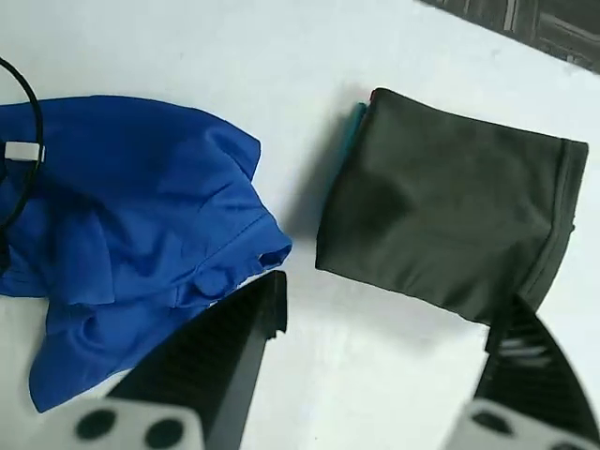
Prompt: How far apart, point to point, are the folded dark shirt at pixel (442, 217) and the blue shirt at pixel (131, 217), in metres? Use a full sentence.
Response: The folded dark shirt at pixel (442, 217) and the blue shirt at pixel (131, 217) sit about 0.207 m from each other.

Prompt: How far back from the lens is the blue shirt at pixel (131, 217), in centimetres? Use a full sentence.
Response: Relative to the camera, the blue shirt at pixel (131, 217) sits at a depth of 27.8 cm.

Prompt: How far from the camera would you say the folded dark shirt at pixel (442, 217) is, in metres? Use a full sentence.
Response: The distance from the camera to the folded dark shirt at pixel (442, 217) is 0.288 m.

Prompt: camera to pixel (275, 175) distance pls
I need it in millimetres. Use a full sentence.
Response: Seen from the camera, pixel (275, 175) lies at a depth of 341 mm.

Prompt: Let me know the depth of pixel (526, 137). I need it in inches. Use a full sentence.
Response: Looking through the camera, pixel (526, 137) is about 12.6 in away.

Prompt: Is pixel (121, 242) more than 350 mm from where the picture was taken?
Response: nope

